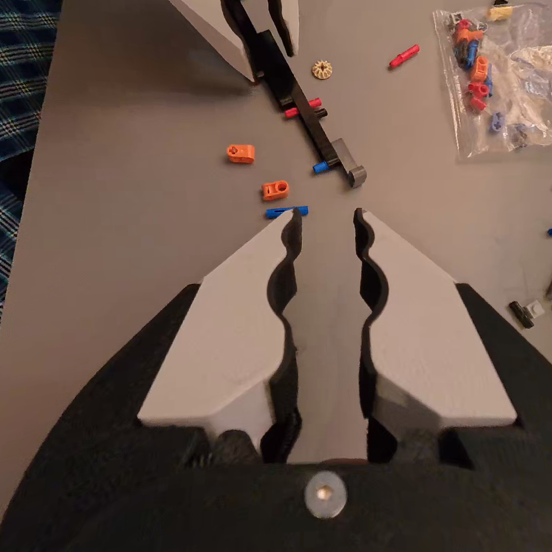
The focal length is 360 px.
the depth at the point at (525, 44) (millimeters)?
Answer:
approximately 206 mm
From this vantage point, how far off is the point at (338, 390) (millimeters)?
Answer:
approximately 192 mm
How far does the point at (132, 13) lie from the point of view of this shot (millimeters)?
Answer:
approximately 236 mm
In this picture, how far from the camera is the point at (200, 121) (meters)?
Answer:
approximately 0.221 m
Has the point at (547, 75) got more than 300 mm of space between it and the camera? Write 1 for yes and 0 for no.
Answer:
0
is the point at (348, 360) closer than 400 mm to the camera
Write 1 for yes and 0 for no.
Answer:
1
